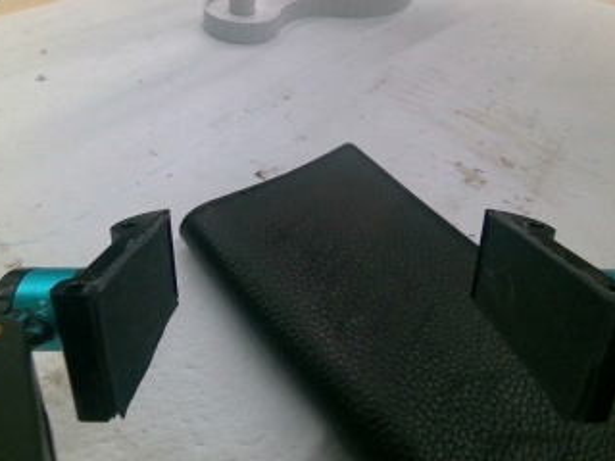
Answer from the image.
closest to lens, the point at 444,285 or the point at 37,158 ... point at 444,285
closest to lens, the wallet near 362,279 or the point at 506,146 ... wallet near 362,279
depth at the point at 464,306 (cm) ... 16
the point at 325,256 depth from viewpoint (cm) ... 16
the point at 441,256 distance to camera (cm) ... 17
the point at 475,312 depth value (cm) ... 16
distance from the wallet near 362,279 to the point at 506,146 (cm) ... 16
